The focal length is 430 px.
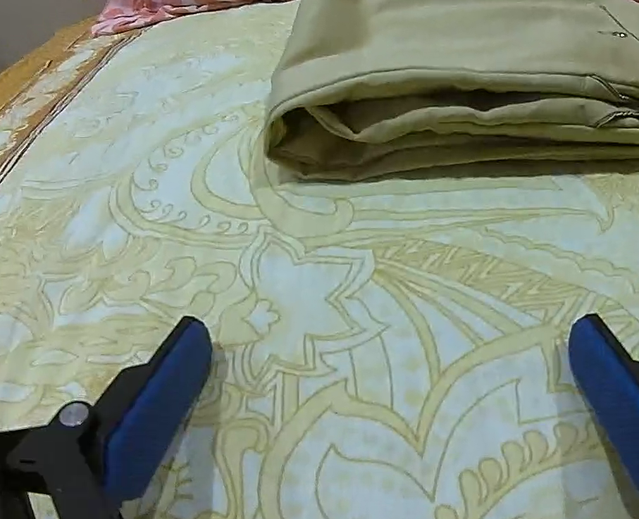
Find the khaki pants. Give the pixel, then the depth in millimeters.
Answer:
(506,75), 139 millimeters

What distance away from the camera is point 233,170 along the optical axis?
0.176m

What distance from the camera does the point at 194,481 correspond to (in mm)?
95

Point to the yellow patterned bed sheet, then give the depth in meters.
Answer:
(323, 308), 0.126 meters

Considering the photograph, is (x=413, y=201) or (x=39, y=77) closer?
(x=413, y=201)

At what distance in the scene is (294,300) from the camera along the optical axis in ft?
0.422

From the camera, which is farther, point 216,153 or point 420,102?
point 216,153

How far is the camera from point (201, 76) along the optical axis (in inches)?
9.99

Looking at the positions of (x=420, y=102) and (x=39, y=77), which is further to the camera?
(x=39, y=77)

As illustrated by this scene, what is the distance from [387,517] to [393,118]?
12.8 centimetres

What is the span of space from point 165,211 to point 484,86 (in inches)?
5.18

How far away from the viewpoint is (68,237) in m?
0.160

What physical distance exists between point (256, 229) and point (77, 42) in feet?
1.423

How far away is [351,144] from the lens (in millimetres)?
160

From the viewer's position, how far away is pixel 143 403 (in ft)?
0.272

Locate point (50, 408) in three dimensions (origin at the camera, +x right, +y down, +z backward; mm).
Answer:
(-85, 48, -110)

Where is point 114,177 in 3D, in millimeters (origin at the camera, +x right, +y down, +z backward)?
(-97, -35, -184)

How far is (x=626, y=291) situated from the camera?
11.1 cm

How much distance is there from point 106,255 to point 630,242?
0.629 ft
